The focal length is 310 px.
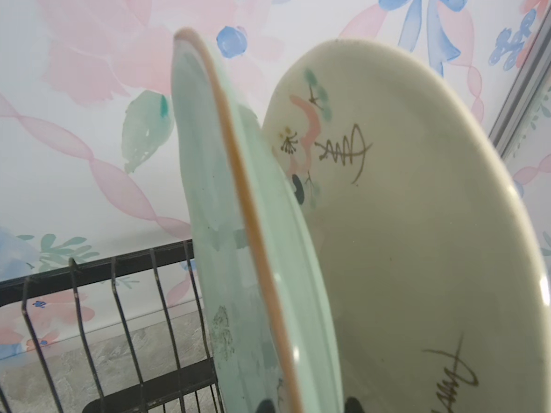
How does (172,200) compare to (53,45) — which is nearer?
(53,45)

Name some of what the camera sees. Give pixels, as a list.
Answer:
- pale green plate (216, 238)
- cream plate (426, 263)

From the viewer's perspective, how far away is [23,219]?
36.3 centimetres

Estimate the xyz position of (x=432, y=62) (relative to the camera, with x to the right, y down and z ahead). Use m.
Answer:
(0.219, -0.185, 0.430)

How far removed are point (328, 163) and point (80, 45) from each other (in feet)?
0.89

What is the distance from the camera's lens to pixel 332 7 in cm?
35.3

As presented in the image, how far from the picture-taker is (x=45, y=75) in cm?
30.6

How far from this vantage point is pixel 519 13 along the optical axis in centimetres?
43.3

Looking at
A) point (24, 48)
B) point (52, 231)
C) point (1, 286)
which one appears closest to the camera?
point (1, 286)

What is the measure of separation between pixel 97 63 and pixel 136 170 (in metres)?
0.10

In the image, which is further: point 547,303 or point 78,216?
point 78,216

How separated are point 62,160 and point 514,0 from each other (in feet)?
1.93

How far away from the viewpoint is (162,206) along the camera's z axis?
1.345 feet

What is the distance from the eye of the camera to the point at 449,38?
419 millimetres

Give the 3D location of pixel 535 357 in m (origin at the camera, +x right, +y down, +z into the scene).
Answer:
(0.058, 0.031, 0.061)

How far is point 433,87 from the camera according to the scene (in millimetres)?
79

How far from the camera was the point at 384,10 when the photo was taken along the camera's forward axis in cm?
37.2

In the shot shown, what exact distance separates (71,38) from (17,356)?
1.274ft
